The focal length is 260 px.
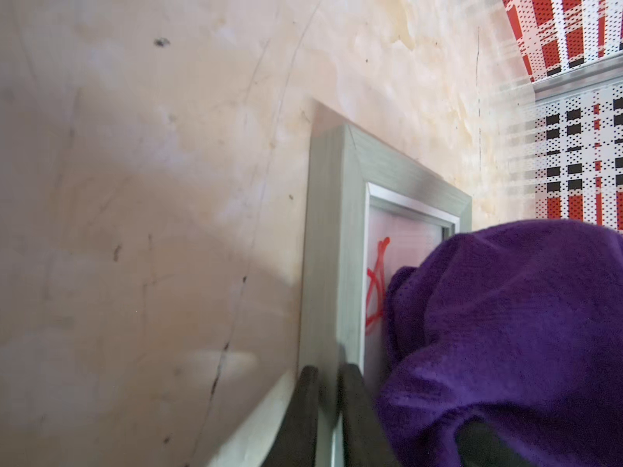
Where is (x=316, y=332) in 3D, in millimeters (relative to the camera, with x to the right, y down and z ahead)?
(2, 34, 98)

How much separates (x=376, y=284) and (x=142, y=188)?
107 millimetres

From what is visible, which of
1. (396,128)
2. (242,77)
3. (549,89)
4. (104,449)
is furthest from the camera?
(549,89)

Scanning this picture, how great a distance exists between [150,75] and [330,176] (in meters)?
0.062

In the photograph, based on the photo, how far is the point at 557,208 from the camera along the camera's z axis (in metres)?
0.544

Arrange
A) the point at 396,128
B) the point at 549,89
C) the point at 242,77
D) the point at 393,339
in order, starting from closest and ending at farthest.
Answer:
the point at 242,77 → the point at 393,339 → the point at 396,128 → the point at 549,89

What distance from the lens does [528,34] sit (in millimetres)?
448

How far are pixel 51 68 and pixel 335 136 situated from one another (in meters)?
0.080

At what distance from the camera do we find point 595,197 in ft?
1.648

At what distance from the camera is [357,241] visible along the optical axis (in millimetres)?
106

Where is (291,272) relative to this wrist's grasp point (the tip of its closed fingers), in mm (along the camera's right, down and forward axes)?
(-13, -35, 7)

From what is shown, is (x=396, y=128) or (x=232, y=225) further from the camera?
(x=396, y=128)

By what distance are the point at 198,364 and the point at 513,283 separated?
111 mm

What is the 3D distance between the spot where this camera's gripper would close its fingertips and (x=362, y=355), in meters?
0.017

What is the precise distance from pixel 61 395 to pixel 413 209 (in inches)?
5.84

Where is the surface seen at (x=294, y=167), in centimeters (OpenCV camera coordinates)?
(-0.6, -2.4, 10.3)

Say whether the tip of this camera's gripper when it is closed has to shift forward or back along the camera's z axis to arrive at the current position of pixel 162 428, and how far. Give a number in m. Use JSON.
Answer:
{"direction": "back", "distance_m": 0.021}

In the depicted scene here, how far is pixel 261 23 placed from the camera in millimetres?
93

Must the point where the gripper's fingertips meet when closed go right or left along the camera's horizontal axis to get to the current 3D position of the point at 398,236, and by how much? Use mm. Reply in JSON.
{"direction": "right", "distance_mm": 44}

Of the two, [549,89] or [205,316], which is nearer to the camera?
[205,316]

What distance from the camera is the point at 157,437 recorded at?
0.241ft

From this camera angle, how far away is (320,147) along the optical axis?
0.350ft

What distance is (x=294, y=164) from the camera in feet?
0.337

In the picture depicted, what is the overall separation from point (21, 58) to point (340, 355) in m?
0.107

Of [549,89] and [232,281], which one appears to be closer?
[232,281]

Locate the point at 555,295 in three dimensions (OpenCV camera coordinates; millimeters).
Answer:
(82, 20, 84)

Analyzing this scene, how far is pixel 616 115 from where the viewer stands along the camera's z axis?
47.4cm
